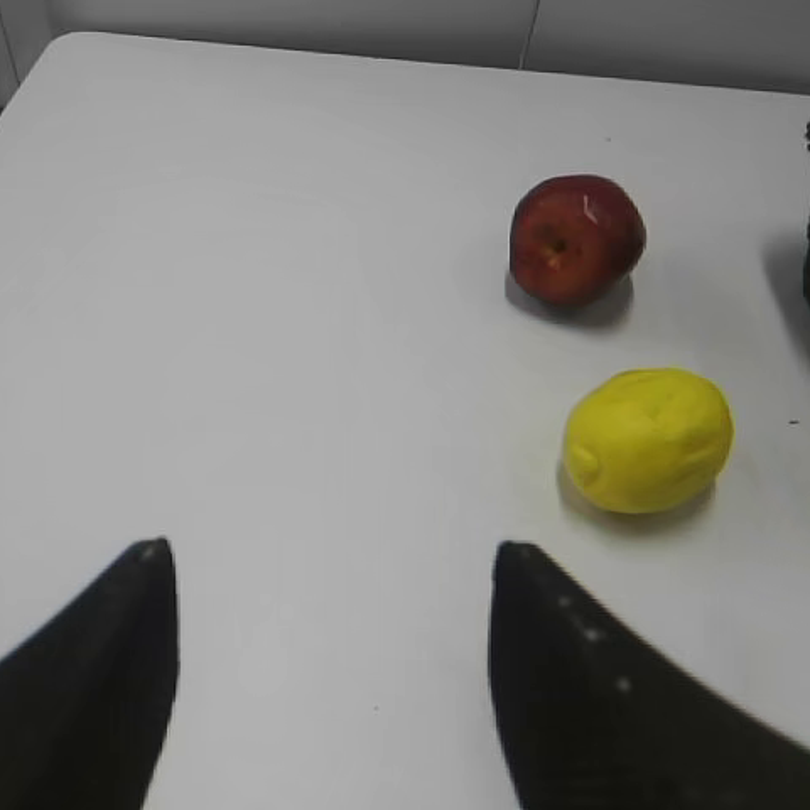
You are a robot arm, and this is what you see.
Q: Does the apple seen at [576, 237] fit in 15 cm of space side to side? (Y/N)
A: Y.
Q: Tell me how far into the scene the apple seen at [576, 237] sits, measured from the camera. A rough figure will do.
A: 42 cm.
